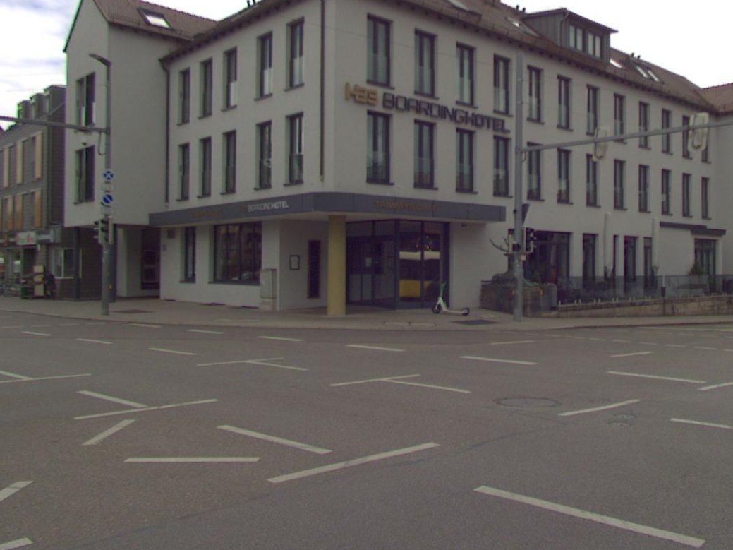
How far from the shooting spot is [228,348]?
15.8m

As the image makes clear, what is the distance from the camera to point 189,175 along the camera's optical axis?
30.7m

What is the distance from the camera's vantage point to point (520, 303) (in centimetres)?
2300

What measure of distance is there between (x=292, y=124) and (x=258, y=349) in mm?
11359

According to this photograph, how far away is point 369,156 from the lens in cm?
2411

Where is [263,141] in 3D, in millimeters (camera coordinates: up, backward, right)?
(4810, -26567, -3760)

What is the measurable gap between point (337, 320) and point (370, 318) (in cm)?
155

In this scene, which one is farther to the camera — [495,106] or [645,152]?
[645,152]

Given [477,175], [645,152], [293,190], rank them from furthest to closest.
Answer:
[645,152], [477,175], [293,190]

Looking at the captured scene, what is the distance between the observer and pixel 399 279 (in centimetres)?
2482

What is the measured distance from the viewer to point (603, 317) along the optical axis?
92.6ft

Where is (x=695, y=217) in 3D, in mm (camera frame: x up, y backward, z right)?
(3104, -37861, 18571)

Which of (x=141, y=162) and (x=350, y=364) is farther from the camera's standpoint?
(x=141, y=162)

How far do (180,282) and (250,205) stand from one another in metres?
6.76

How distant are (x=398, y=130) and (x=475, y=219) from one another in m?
4.05

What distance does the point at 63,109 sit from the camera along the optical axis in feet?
131

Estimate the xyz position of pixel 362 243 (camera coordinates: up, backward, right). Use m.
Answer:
(1.10, -26.07, -0.10)

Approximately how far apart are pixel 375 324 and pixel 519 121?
26.5 ft

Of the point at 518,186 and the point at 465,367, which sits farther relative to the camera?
the point at 518,186

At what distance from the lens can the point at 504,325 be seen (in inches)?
934

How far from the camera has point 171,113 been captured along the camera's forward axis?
3217cm

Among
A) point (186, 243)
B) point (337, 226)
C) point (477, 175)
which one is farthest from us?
point (186, 243)

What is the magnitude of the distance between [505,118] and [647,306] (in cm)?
1056
